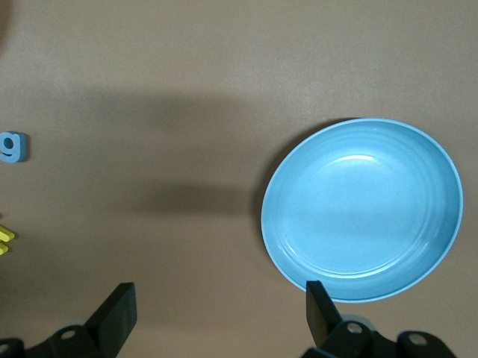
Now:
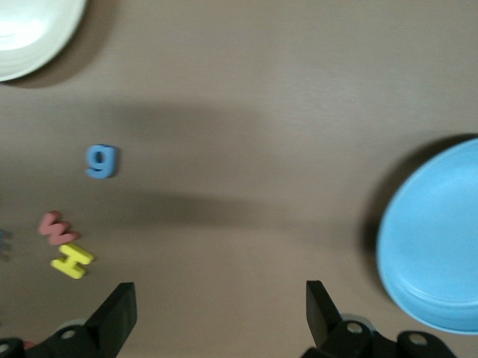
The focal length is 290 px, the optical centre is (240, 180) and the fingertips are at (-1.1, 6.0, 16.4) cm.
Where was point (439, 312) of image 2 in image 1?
[328, 283]
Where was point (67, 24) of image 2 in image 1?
out of view
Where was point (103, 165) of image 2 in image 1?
[12, 150]
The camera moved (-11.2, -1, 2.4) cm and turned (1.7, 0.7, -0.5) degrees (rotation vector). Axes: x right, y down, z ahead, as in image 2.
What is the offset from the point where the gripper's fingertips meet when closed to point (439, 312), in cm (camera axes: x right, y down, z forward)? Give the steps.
Same point in image 1: (328, 283)
Lens distortion: small
Without the rotation = (328, 283) rotated by (-1.7, -0.7, 0.5) degrees = (324, 293)
Disparity in x = 324 - 439 = -115 px
Pixels from centre = 324 - 240 = 84 px
Depth = (focal length * move right - pixels from centre * move ahead) / disparity = (290 * (-11.2) - 84 * 2.4) / (-115) = (-3248 - 201.6) / (-115) = -3449.6 / (-115) = 30.0 cm
Right of the camera ~ 20.9 cm
Down from the camera ~ 13.9 cm
From the fingertips = (right, down, depth) - fingertips = (20.9, 13.9, 30.0) - (-1.1, 6.0, 16.4) = (22.0, 7.9, 13.6) cm
Between the fingers? no
